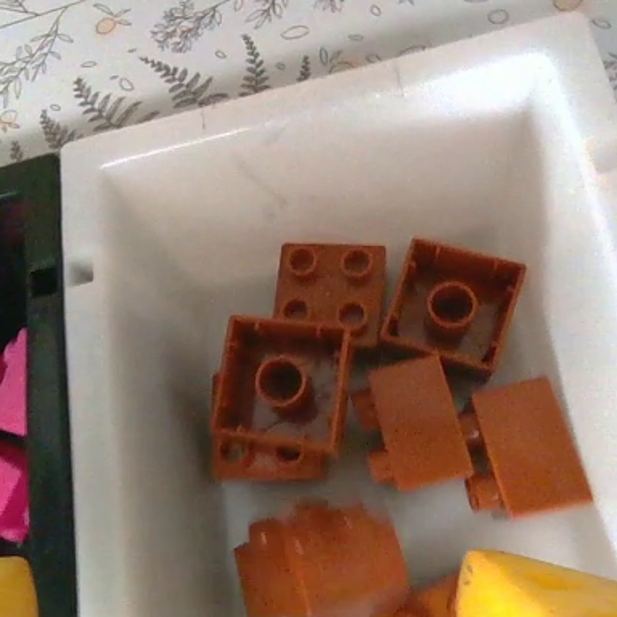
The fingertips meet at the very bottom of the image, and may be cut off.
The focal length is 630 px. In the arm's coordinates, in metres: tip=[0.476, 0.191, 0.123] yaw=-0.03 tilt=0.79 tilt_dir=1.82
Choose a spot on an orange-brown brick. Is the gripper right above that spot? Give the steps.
Orange-brown brick: pixel (328, 283)
Spot straight below the gripper: (321, 571)
Error right in the picture ≈ 0.007 m
Error up in the picture ≈ 0.080 m
Picture right, in the arm's axes = (cos(yaw), sin(yaw)) = (cos(-0.03), sin(-0.03)) = (1.000, -0.030)
Picture up, in the arm's axes = (-sin(yaw), cos(yaw)) = (0.030, 1.000)
Move = error right * picture right + error up * picture up = 0.007 * (1.000, -0.030) + 0.080 * (0.030, 1.000) = (0.009, 0.080) m
New position = tip + move = (0.476, 0.191) + (0.009, 0.080) = (0.485, 0.271) m
Distance to move = sqrt(0.009^2 + 0.080^2) = 0.081 m
Lined up (within 0.02 m)? 0.081 >= 0.02, so no
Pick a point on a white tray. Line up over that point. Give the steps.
White tray: pixel (486, 143)
Spot straight below the gripper: (321, 571)
Error right in the picture ≈ 0.051 m
Error up in the picture ≈ 0.100 m
Picture right, in the arm's axes = (cos(yaw), sin(yaw)) = (cos(-0.03), sin(-0.03)) = (1.000, -0.030)
Picture up, in the arm's axes = (-sin(yaw), cos(yaw)) = (0.030, 1.000)
Move = error right * picture right + error up * picture up = 0.051 * (1.000, -0.030) + 0.100 * (0.030, 1.000) = (0.054, 0.098) m
New position = tip + move = (0.476, 0.191) + (0.054, 0.098) = (0.530, 0.289) m
Distance to move = sqrt(0.054^2 + 0.098^2) = 0.112 m
Lined up already (within 0.02 m)? 0.112 >= 0.02, so no
